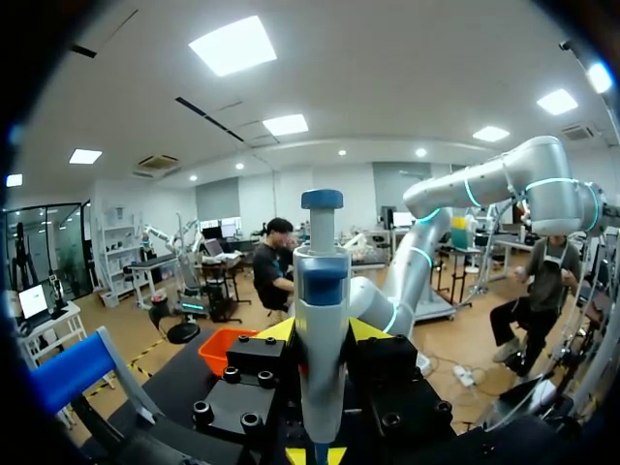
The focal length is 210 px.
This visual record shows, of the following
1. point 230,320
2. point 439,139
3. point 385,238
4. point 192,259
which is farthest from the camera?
point 385,238

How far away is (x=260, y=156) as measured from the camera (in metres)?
3.847

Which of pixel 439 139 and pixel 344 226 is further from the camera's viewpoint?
pixel 344 226

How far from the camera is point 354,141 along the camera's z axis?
11.406 feet

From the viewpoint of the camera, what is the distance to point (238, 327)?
6.953ft

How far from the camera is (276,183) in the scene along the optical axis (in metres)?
5.131

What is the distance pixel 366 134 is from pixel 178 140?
326.6 centimetres

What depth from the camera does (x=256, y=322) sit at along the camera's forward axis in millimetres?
2264

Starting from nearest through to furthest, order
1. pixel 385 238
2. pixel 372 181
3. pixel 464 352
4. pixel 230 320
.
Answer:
pixel 464 352 → pixel 230 320 → pixel 385 238 → pixel 372 181

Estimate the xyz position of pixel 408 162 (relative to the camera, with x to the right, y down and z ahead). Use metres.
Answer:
(2.391, -2.184, 4.930)

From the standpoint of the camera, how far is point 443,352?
1.357 metres

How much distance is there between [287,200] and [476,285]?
15.153ft

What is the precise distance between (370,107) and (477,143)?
2817 mm

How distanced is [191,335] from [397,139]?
4.221 metres

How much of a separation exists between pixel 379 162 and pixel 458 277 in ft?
12.894

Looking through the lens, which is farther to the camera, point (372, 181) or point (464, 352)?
point (372, 181)

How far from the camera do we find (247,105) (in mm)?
2003

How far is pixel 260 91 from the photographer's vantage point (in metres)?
1.761

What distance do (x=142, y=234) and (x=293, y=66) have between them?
8.835ft

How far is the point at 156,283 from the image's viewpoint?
3722mm

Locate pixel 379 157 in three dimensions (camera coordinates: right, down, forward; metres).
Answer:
(1.445, -2.088, 4.596)

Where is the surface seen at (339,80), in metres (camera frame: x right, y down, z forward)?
(0.209, -1.748, 1.711)

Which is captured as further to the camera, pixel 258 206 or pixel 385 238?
pixel 258 206
